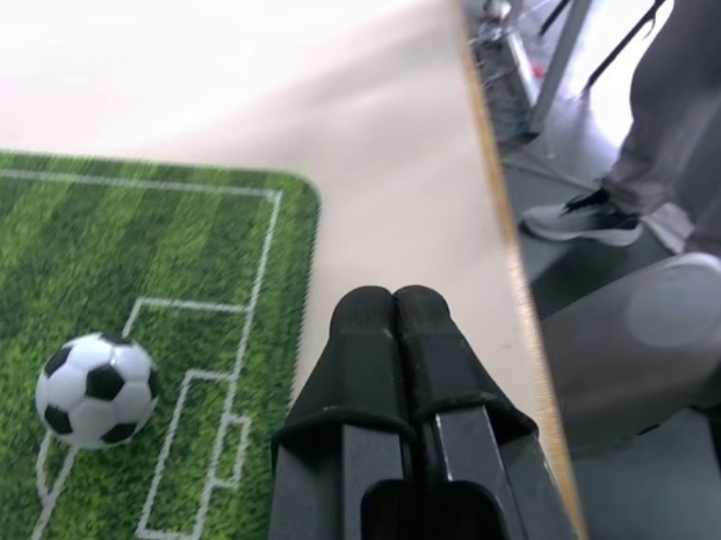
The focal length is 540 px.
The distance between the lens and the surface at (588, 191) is 127.9 cm.
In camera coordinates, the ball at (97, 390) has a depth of 11.0 cm.
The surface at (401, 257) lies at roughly 16.2 cm from the camera.
